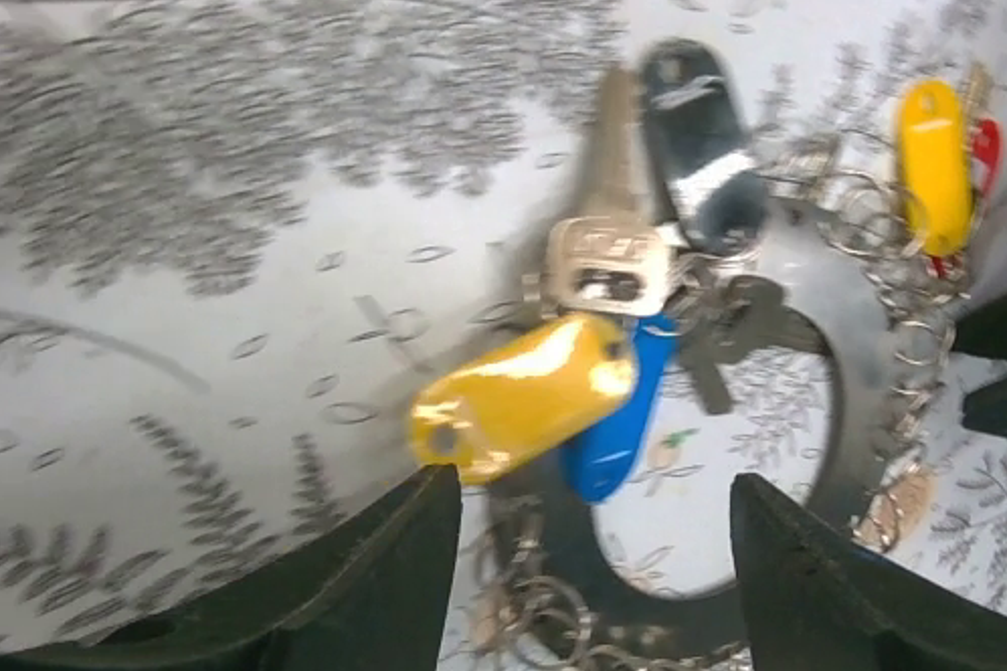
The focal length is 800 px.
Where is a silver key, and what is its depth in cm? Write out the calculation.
Location: (607, 257)
Opposite edges: (608, 75), (608, 312)
Span in pixels = 312 - 75 = 237 px
True span: about 5.0 cm
Depth = focal length * true span / span in pixels = 800 * 5.0 / 237 = 16.9 cm
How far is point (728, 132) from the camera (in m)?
0.18
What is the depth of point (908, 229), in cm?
23.3
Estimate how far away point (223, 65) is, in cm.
13.0
